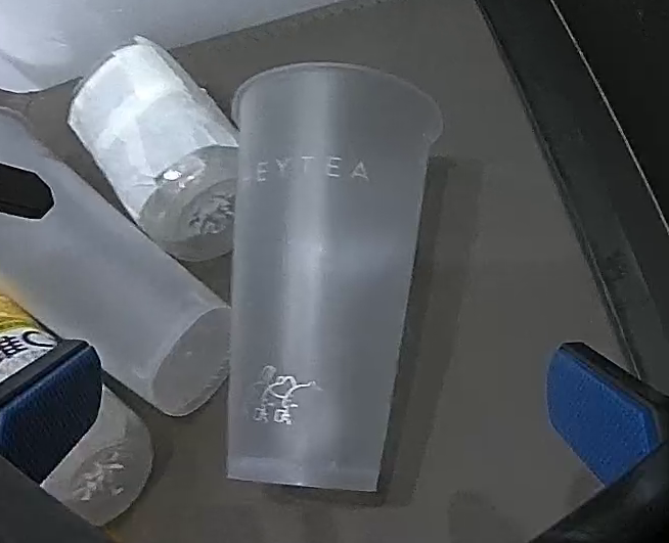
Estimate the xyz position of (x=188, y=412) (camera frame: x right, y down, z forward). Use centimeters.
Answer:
(-6.7, 6.6, 34.4)

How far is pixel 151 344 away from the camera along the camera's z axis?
0.31 meters

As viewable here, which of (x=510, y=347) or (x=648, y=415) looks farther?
(x=510, y=347)

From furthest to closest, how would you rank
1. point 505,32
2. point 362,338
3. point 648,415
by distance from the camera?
point 505,32 → point 362,338 → point 648,415

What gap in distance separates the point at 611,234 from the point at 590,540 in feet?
0.85

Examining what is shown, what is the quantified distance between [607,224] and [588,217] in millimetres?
10

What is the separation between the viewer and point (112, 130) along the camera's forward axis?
35.1cm

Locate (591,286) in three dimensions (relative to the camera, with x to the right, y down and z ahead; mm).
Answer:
(110, 8, 316)

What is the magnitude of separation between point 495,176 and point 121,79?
18.8 centimetres

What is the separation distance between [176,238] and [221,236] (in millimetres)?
24

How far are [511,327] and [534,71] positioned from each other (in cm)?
12.6

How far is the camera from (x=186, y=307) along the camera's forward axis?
1.018 feet

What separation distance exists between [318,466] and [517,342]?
0.10 metres

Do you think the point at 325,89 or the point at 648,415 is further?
the point at 325,89

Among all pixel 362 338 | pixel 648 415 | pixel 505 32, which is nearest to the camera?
pixel 648 415

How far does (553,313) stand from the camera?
1.033ft

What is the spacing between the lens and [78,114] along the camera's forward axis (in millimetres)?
362

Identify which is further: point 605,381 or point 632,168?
point 632,168

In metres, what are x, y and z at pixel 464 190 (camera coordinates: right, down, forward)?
(0.061, -0.037, 0.352)

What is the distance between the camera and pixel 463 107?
1.216ft

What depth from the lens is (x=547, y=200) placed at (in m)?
0.34

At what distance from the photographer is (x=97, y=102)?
1.176ft

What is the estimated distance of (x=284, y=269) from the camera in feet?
0.96
